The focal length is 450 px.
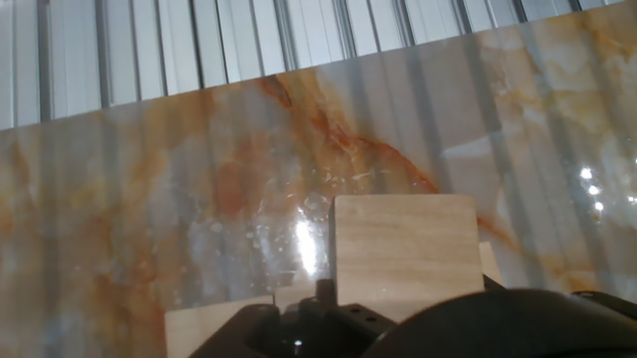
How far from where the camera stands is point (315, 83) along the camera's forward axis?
0.335m

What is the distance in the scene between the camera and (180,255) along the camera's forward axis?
0.998 ft

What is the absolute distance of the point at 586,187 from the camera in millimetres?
316

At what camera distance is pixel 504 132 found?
1.068 ft

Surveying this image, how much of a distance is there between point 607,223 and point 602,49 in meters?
0.134

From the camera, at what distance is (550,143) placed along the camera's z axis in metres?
0.324

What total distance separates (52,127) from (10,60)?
6.9 cm

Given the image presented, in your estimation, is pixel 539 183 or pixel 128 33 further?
pixel 128 33

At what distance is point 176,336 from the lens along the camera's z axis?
237 mm

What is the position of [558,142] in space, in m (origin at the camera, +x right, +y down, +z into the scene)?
(0.168, -0.027, 0.324)

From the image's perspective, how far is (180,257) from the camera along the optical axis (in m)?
0.304

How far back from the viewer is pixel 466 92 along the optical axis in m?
0.333

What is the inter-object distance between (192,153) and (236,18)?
11.3cm

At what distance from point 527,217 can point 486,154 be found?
2.01 inches

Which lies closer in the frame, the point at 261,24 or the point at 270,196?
the point at 270,196

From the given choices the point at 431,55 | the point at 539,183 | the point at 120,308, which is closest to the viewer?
the point at 120,308

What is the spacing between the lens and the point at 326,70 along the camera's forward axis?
337 mm

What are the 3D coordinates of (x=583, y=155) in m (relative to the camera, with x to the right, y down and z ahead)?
(0.184, -0.018, 0.322)

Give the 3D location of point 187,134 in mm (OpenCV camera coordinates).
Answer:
(-99, -33, 325)

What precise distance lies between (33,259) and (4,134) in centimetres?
9.5

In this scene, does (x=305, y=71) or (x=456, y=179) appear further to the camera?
(x=305, y=71)

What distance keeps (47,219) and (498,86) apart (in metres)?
0.334

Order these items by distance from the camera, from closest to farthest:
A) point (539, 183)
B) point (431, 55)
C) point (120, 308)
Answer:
point (120, 308) → point (539, 183) → point (431, 55)
